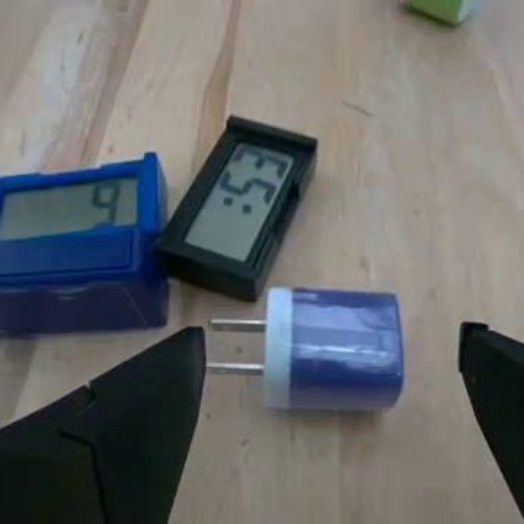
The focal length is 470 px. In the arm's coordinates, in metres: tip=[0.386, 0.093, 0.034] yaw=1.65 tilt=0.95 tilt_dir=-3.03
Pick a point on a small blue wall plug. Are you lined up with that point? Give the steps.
Small blue wall plug: pixel (335, 347)
Where the gripper would land, going straight down: (330, 355)
Error right in the image ≈ 0.001 m
Error up in the image ≈ 0.003 m
Image right, in the arm's axes = (cos(yaw), sin(yaw)) = (cos(1.65), sin(1.65)) = (-0.079, 0.997)
Image up, in the arm's axes = (-sin(yaw), cos(yaw)) = (-0.997, -0.079)
Move = error right · image right + error up · image up = 0.001 · (-0.079, 0.997) + 0.003 · (-0.997, -0.079) = (-0.003, 0.001) m
New position = tip + move = (0.386, 0.093) + (-0.003, 0.001) = (0.383, 0.094) m
Distance to move = √((-0.003)² + 0.001²) = 0.003 m
Lined up (within 0.02 m)? 0.003 < 0.02, so yes
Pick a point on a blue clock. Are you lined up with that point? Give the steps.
Blue clock: pixel (40, 262)
Where the gripper would land, going straight down: (330, 355)
Error right in the image ≈ -0.074 m
Error up in the image ≈ 0.023 m
Image right, in the arm's axes = (cos(yaw), sin(yaw)) = (cos(1.65), sin(1.65)) = (-0.079, 0.997)
Image up, in the arm's axes = (-sin(yaw), cos(yaw)) = (-0.997, -0.079)
Move = error right · image right + error up · image up = -0.074 · (-0.079, 0.997) + 0.023 · (-0.997, -0.079) = (-0.017, -0.076) m
New position = tip + move = (0.386, 0.093) + (-0.017, -0.076) = (0.369, 0.017) m
Distance to move = √((-0.017)² + (-0.076)²) = 0.078 m
Lined up (within 0.02 m)? 0.078 ≥ 0.02, so no
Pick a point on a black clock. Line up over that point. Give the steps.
Black clock: pixel (240, 195)
Where the gripper would land, going straight down: (330, 355)
Error right in the image ≈ -0.026 m
Error up in the image ≈ 0.061 m
Image right, in the arm's axes = (cos(yaw), sin(yaw)) = (cos(1.65), sin(1.65)) = (-0.079, 0.997)
Image up, in the arm's axes = (-sin(yaw), cos(yaw)) = (-0.997, -0.079)
Move = error right · image right + error up · image up = -0.026 · (-0.079, 0.997) + 0.061 · (-0.997, -0.079) = (-0.059, -0.031) m
New position = tip + move = (0.386, 0.093) + (-0.059, -0.031) = (0.327, 0.062) m
Distance to move = √((-0.059)² + (-0.031)²) = 0.067 m
Lined up to begin with (within 0.02 m)? 0.067 ≥ 0.02, so no
